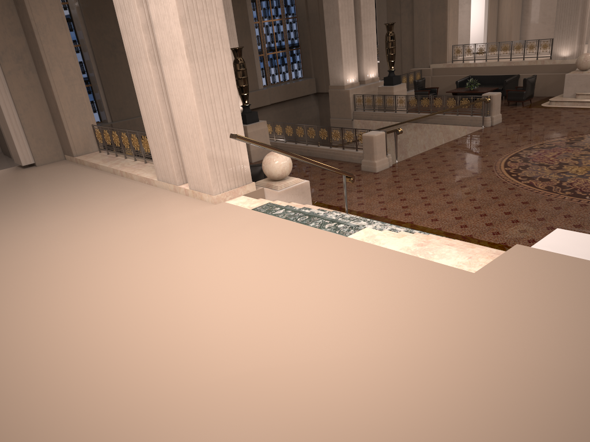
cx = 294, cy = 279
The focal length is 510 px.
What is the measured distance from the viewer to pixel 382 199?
31.4 feet

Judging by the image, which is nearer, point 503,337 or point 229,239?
point 503,337

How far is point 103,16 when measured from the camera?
699 inches

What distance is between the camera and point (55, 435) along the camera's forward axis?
3301 millimetres

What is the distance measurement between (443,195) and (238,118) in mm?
4205

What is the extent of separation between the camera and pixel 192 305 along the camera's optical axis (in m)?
4.67

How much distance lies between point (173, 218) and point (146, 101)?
2125 mm

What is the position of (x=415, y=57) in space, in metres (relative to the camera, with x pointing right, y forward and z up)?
(4.75, 19.97, 8.74)

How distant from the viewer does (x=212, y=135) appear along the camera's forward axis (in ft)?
23.1

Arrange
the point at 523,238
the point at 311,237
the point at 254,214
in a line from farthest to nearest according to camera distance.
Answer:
the point at 523,238 → the point at 254,214 → the point at 311,237

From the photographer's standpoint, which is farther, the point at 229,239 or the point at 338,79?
the point at 338,79

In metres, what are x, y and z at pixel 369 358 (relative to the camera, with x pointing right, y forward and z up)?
(0.53, 3.62, -0.57)

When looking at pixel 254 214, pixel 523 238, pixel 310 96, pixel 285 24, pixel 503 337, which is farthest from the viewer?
pixel 310 96

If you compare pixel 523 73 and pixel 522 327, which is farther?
pixel 523 73

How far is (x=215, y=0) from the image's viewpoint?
21.4 feet

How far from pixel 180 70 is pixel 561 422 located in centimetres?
603

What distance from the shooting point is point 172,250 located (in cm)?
596

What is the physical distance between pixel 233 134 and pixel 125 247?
1984 mm

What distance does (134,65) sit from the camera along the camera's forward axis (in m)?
7.59

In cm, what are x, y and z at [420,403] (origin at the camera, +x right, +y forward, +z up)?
(78, 315, -77)

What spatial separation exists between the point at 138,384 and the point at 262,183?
17.5 ft

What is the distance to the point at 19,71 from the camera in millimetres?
10828

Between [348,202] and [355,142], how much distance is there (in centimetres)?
333
